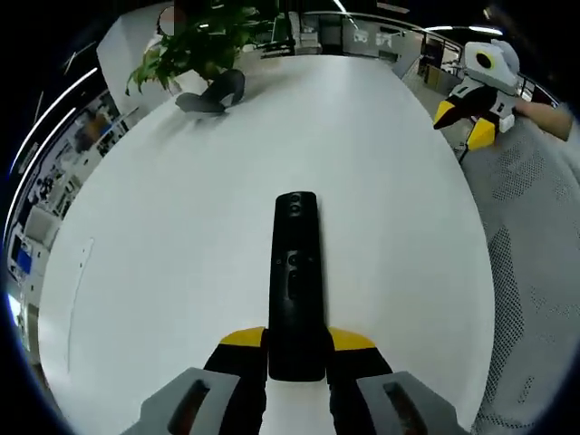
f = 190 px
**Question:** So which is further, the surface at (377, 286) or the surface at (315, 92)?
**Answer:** the surface at (315, 92)

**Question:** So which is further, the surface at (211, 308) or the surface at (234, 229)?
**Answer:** the surface at (234, 229)

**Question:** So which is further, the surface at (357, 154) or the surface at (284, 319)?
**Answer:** the surface at (357, 154)

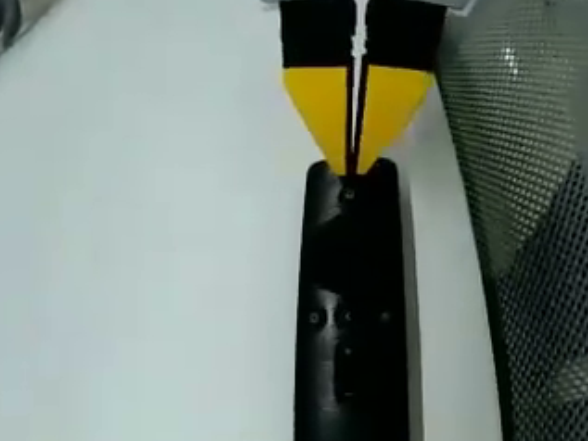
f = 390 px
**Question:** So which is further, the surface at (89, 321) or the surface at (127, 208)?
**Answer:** the surface at (127, 208)

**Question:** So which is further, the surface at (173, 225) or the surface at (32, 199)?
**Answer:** the surface at (32, 199)

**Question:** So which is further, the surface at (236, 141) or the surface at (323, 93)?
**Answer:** the surface at (236, 141)

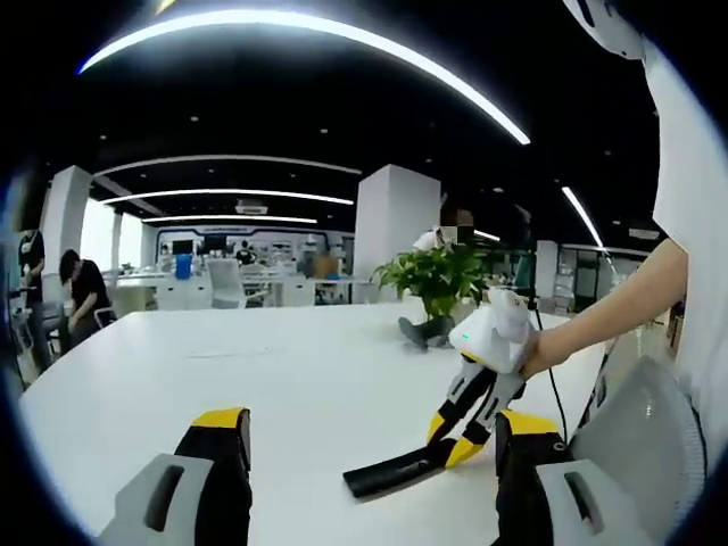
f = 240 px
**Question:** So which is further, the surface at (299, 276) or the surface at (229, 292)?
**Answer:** the surface at (299, 276)

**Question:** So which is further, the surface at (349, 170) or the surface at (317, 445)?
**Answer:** the surface at (349, 170)

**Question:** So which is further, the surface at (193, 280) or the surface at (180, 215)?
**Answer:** the surface at (180, 215)

